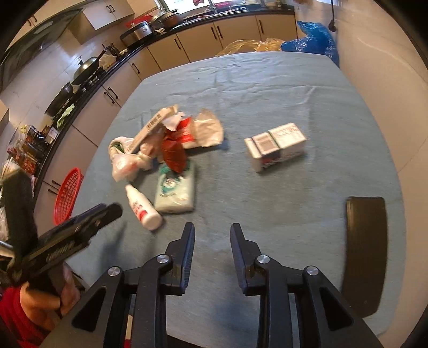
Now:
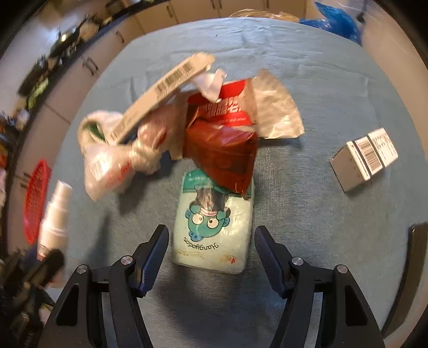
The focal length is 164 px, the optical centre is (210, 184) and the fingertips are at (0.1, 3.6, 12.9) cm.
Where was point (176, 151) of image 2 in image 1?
[161, 158]
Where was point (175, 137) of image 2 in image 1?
[160, 151]
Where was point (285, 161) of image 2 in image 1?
[215, 158]
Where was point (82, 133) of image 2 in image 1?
[111, 149]
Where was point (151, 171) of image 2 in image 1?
[146, 168]
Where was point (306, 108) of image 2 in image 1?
[241, 124]
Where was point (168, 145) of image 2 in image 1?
[156, 155]
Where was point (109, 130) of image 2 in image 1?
[126, 147]
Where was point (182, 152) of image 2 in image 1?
[163, 158]
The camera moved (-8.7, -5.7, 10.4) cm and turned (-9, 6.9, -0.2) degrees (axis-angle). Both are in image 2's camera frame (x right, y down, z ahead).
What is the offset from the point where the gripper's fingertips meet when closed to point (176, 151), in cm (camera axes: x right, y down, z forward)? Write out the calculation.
Match in image 1: (161, 158)
Lens distortion: too large to triangulate
Depth by eye ≈ 14.6 cm
Right of the camera = (x - centre x) × depth / focal length = (176 - 210) × 14.6 / 164 = -3.0 cm
Down from the camera = (y - centre y) × depth / focal length = (151 - 184) × 14.6 / 164 = -2.9 cm
Offset = (right, down, depth) - fingertips = (-3.0, -2.9, 14.6) - (0.1, 3.6, 12.9) = (-3.1, -6.5, 1.7) cm
Between the fingers? no
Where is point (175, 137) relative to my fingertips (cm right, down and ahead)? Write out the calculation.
Match in image 1: (160, 151)
Lens distortion: too large to triangulate
Depth by eye ≈ 13.5 cm
Right of the camera ≈ -3.0 cm
Down from the camera ≈ -4.1 cm
Offset = (right, down, depth) - fingertips = (-3.0, -4.1, 13.5) - (0.1, 3.6, 12.9) = (-3.1, -7.7, 0.6) cm
Between the fingers? no
